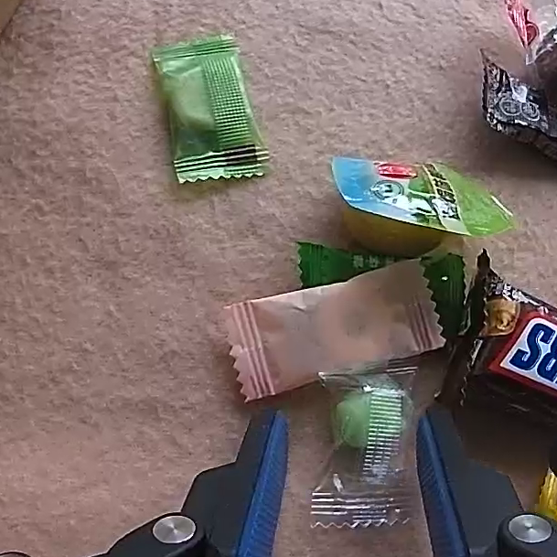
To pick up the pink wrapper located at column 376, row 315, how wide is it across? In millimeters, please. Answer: 20mm.
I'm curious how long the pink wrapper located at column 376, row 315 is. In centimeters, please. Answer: 4.9cm.
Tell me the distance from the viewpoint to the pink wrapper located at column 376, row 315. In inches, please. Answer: 5.1in.
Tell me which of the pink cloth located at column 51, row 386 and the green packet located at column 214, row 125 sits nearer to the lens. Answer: The pink cloth.
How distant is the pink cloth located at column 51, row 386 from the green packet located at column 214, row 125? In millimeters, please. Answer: 75mm.
